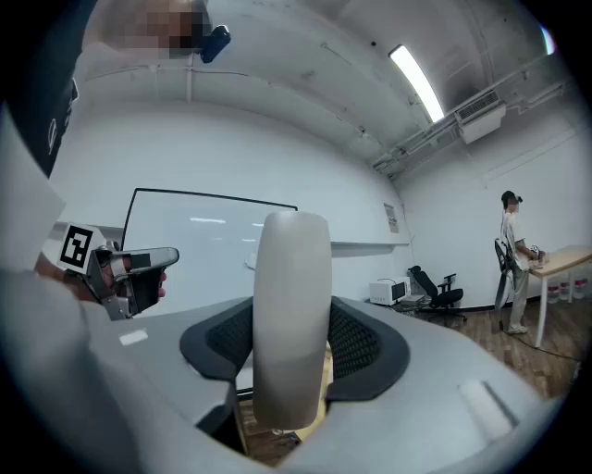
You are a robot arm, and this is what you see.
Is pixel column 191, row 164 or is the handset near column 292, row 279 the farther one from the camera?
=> pixel column 191, row 164
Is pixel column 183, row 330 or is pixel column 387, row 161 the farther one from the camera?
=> pixel column 387, row 161
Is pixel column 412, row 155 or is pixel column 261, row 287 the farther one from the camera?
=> pixel column 412, row 155
